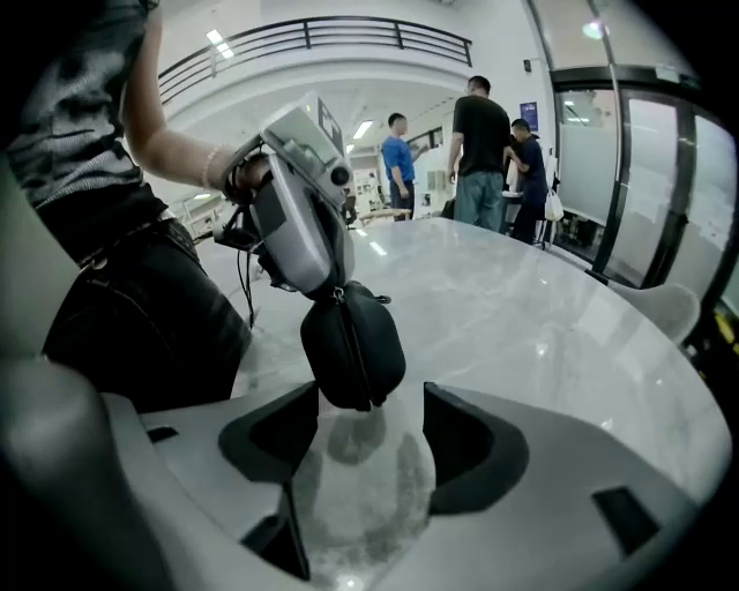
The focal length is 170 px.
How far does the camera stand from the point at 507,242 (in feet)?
1.276

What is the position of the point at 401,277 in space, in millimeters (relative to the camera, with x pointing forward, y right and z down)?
(305, 57, -40)

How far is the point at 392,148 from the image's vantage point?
1430 millimetres

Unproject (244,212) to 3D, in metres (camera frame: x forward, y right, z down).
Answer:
(0.127, -0.112, -0.078)

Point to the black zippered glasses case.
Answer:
(353, 343)

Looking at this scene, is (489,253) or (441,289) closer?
(441,289)

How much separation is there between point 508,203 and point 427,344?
2193 mm

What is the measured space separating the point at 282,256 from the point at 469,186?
149.5 centimetres

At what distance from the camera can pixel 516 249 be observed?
348mm

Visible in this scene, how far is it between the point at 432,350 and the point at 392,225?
0.582 metres

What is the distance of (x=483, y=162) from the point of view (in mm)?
920

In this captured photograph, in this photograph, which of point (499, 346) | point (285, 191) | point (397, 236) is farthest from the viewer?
point (397, 236)

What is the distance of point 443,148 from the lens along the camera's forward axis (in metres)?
2.482

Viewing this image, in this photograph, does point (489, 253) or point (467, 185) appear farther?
point (467, 185)

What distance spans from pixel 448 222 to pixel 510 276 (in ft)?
1.404

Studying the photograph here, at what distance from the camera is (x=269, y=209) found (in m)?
0.106

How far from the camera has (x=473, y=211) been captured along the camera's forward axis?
1.166m

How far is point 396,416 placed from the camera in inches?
5.01
